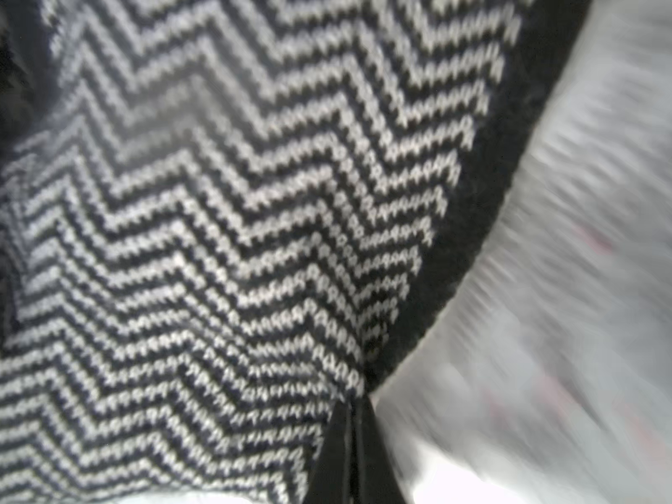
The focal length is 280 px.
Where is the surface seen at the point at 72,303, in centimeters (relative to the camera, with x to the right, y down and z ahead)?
(-8.3, 1.5, 9.4)

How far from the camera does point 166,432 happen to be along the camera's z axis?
0.091 m

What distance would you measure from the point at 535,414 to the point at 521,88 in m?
0.096

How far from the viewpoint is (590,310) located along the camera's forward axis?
0.271ft

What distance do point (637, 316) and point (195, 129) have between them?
135 mm

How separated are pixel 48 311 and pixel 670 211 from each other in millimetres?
188

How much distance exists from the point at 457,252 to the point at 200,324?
3.26 inches

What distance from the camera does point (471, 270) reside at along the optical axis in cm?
9.1

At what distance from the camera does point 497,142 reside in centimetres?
8.2

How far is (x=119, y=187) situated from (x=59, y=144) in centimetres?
2.5

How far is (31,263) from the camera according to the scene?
0.095 meters

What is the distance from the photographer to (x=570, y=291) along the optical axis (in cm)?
8.4

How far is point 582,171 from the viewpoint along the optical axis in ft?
0.261

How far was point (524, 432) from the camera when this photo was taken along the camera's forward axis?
0.092 meters

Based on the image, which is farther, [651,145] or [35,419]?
[35,419]

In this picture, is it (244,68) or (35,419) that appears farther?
(35,419)

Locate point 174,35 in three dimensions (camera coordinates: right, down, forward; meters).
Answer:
(-0.040, -0.050, 0.072)

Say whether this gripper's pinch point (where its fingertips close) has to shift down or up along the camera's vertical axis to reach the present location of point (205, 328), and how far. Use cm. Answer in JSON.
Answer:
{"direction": "up", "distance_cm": 2.9}

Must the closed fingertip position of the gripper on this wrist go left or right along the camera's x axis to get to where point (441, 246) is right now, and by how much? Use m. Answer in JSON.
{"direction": "right", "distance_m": 0.028}

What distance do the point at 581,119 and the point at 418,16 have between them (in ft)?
0.181

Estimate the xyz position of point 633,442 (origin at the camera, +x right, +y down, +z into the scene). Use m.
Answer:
(0.091, 0.054, 0.081)

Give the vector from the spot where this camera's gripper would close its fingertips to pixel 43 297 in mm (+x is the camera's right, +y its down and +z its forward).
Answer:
(-99, -37, 1)

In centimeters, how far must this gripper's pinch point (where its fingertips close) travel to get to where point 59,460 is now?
10.0

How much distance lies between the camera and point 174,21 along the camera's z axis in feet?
0.234
